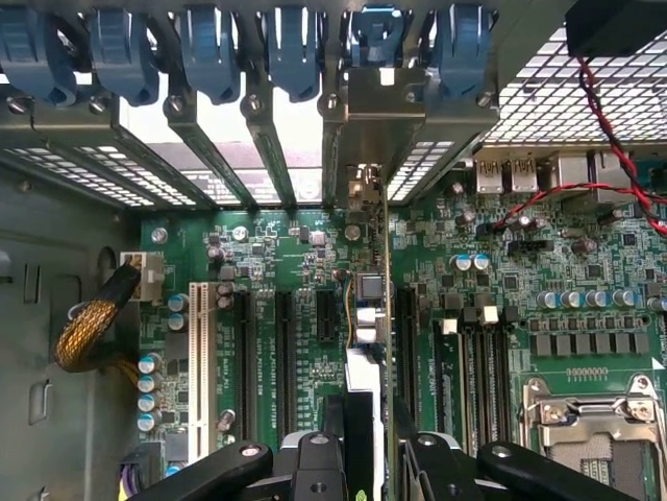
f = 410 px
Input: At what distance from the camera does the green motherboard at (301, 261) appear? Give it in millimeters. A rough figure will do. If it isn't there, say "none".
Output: 215 millimetres, roughly.
